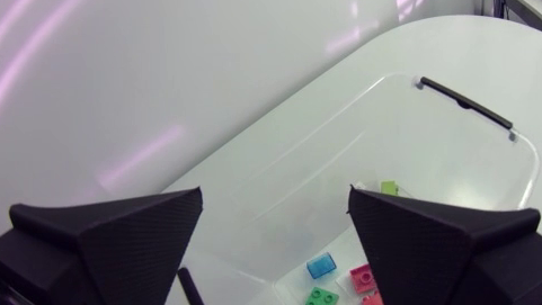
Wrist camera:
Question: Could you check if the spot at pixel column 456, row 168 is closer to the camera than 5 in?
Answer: No.

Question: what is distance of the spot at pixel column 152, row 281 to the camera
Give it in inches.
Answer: 2.7 in.

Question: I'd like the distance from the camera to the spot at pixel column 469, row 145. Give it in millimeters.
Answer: 327 mm.

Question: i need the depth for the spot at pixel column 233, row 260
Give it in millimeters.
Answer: 243 mm.

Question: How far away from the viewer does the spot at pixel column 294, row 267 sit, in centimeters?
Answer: 32.1 cm.

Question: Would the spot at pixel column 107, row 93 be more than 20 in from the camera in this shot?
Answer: No.

